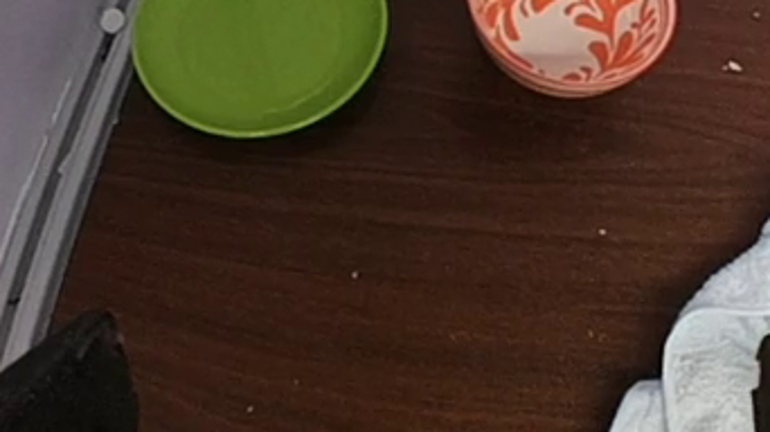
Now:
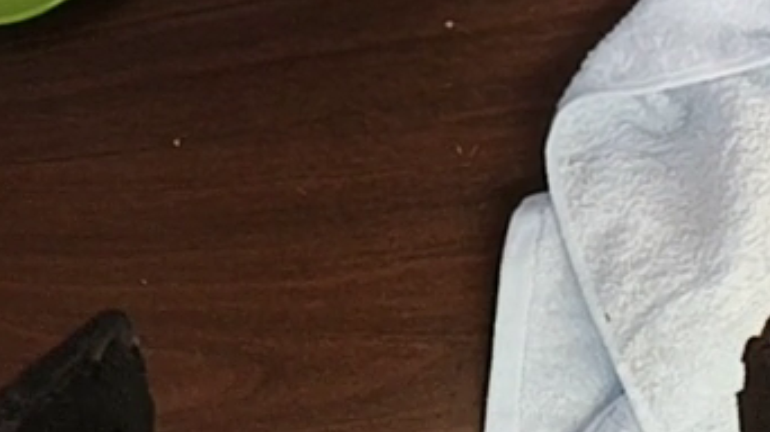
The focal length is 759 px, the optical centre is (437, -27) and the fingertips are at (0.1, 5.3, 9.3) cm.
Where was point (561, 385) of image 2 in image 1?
out of view
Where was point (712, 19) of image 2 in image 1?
out of view
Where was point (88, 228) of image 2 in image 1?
[255, 325]
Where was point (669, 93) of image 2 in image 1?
[768, 319]
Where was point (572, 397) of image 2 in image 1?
out of view
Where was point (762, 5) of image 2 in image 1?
out of view
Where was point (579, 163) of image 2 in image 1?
[689, 361]
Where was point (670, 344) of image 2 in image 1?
out of view
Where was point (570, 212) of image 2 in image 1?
[676, 397]
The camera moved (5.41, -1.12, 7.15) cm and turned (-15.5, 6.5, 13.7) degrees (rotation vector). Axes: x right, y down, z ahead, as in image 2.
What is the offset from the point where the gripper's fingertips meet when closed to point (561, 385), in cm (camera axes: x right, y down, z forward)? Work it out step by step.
In image 1: out of view, so can't triangulate
Depth ~ 26.0 cm
Right of the camera ~ 4.8 cm
Down from the camera ~ 15.8 cm
Offset = (right, down, depth) - fingertips = (4.8, 15.8, 26.0) - (0.1, 5.3, 9.3) = (4.7, 10.5, 16.7) cm
Between the fingers? no
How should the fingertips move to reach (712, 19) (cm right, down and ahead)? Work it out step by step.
In image 1: out of view, so can't triangulate
Depth ~ 31.2 cm
Right of the camera ~ 11.8 cm
Down from the camera ~ 2.0 cm
Offset = (right, down, depth) - fingertips = (11.8, 2.0, 31.2) - (0.1, 5.3, 9.3) = (11.7, -3.3, 21.9) cm
Between the fingers? no
